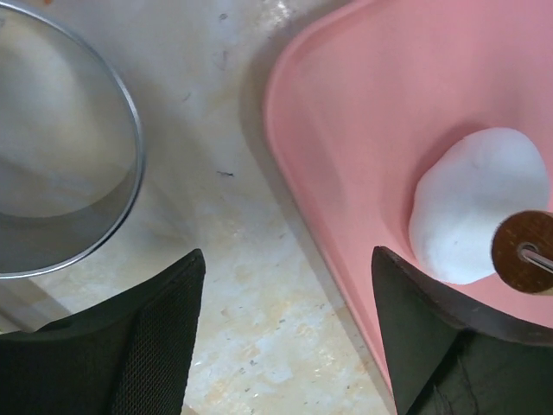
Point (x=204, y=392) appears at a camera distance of 19.3 cm.
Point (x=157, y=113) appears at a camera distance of 13.3 cm.
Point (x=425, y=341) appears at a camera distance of 8.7 cm.
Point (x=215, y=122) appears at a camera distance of 14.0 cm.
